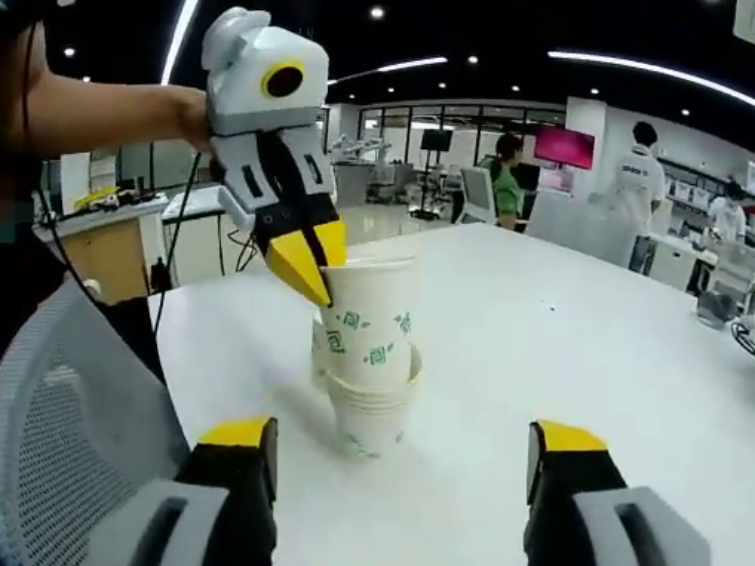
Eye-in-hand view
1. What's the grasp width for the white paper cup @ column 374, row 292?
6 cm.
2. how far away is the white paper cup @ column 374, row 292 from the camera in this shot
18 cm.
